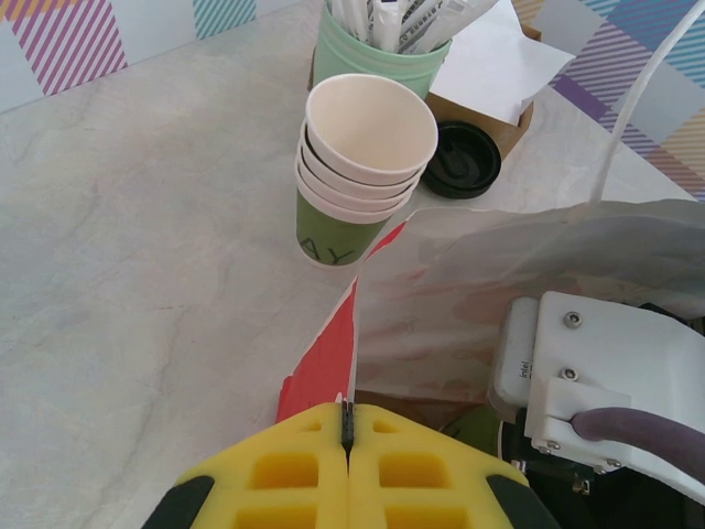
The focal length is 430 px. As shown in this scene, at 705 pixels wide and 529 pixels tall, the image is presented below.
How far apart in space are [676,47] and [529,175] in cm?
27.9

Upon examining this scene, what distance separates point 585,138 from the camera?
1.903ft

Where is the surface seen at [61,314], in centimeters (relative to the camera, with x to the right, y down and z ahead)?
(-22.0, 3.8, 33.0)

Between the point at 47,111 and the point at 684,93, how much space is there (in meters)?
0.770

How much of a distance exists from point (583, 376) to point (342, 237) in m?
0.218

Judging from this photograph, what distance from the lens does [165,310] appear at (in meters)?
0.350

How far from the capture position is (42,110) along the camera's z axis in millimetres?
411

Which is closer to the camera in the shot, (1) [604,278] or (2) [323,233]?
(1) [604,278]

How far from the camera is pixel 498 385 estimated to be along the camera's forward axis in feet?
0.519

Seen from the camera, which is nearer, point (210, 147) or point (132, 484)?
point (132, 484)

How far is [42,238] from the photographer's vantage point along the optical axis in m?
0.354

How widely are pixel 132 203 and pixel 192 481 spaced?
1.236ft

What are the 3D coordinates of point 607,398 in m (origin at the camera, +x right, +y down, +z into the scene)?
(0.082, 0.042, 0.135)

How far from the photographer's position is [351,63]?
0.328m

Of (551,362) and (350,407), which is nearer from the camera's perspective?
(350,407)

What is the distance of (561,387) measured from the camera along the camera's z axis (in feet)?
0.463

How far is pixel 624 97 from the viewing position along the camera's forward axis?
631mm

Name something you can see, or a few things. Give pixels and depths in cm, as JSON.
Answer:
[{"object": "loose black lid", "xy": [461, 160], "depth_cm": 47.5}, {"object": "pale marbled tabletop", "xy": [132, 220], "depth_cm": 37.9}]
